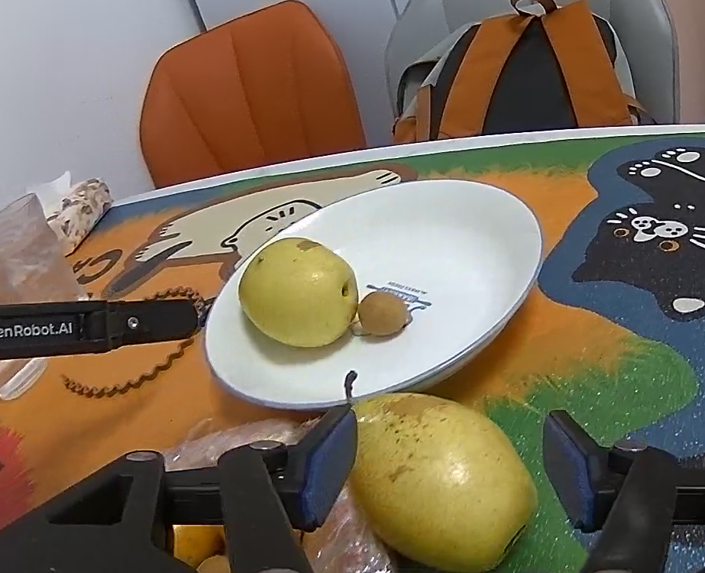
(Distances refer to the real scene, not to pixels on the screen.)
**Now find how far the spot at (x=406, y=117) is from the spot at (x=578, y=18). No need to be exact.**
Roughly 29 centimeters.

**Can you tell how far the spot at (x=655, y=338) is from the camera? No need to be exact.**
Roughly 26 centimeters.

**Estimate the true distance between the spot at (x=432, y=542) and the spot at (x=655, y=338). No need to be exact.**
Roughly 16 centimeters.

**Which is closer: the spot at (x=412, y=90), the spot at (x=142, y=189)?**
The spot at (x=412, y=90).

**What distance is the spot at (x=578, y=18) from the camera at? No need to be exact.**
Roughly 67 centimeters.

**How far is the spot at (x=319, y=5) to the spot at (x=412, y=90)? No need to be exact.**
Roughly 43 centimeters.

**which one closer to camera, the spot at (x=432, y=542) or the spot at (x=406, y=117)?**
The spot at (x=432, y=542).

